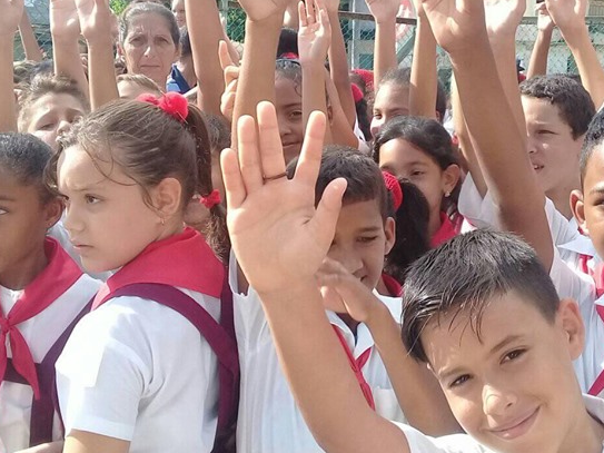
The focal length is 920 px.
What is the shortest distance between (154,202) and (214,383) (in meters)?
0.37

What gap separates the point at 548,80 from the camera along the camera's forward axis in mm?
3025

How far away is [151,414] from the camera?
1.69 m

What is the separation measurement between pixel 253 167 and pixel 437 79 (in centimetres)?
243

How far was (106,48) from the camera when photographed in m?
3.03

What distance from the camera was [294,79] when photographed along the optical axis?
3.34 m

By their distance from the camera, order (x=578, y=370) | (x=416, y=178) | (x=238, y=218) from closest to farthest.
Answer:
(x=238, y=218) → (x=578, y=370) → (x=416, y=178)

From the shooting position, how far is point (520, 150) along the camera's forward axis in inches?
82.3

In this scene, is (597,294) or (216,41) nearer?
(597,294)

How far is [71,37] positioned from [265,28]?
4.07 feet

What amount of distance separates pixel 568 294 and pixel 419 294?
69cm

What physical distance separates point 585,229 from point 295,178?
3.20ft

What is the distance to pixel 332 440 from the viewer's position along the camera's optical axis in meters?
1.40

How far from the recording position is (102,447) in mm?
1577

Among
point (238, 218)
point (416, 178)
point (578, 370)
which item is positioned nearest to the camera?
point (238, 218)

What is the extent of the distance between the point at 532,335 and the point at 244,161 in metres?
0.55

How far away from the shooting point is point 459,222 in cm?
280

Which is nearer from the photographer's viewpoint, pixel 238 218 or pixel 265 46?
pixel 238 218

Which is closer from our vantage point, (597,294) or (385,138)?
(597,294)

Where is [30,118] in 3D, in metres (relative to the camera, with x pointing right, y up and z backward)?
(-0.92, 0.37, -3.18)

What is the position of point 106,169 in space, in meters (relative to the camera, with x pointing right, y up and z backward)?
(-0.38, 0.11, -1.82)

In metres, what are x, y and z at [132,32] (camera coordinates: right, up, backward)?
(-0.78, 0.90, -4.29)

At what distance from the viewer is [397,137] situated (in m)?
2.80
